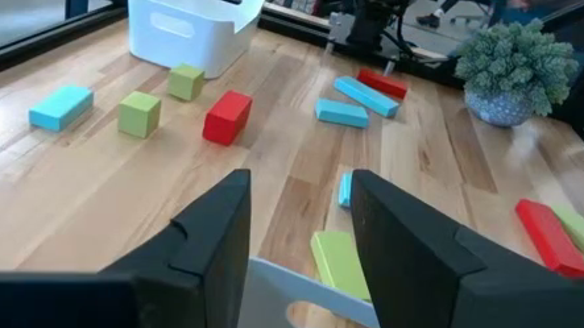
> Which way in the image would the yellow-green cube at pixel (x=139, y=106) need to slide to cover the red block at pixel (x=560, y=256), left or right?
right
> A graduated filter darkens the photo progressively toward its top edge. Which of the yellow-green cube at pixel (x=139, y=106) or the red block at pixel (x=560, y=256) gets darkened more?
the yellow-green cube
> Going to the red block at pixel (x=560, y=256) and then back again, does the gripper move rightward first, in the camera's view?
yes
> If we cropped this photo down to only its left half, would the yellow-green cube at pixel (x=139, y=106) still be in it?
yes
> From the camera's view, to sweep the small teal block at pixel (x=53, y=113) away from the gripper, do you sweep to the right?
no
